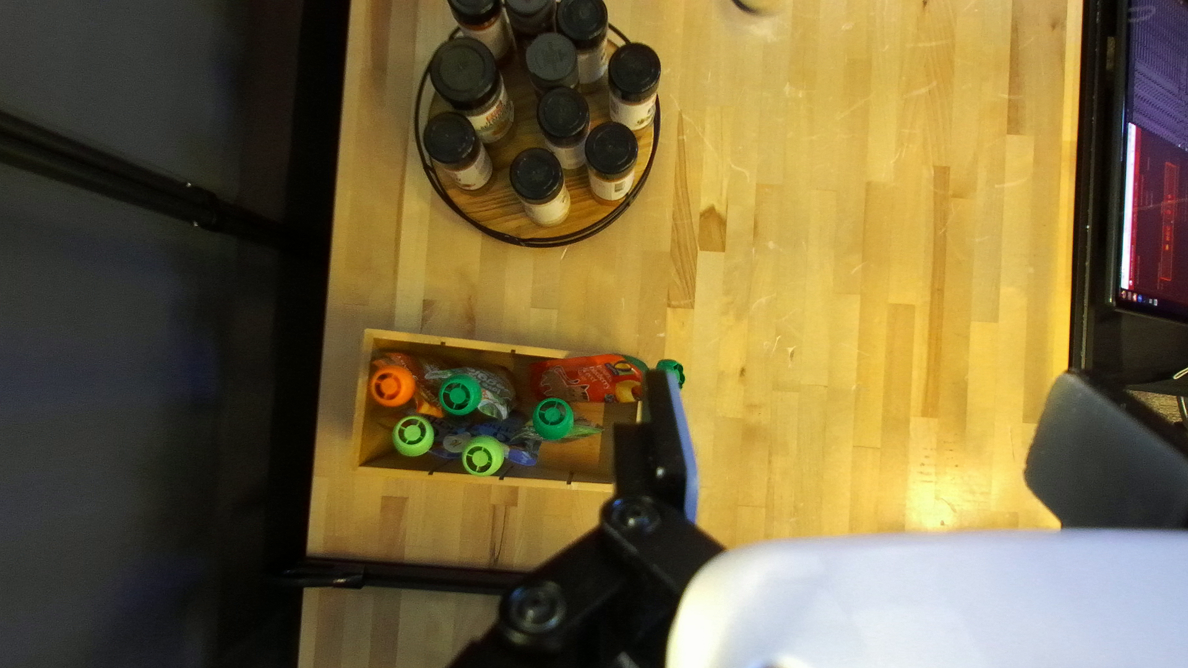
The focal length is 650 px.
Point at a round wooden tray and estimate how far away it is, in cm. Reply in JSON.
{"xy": [492, 212], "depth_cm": 65.1}
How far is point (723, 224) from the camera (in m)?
0.673
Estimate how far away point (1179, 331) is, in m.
0.690
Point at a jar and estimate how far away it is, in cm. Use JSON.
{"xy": [464, 75], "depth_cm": 52.9}
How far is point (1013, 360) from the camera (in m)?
0.662
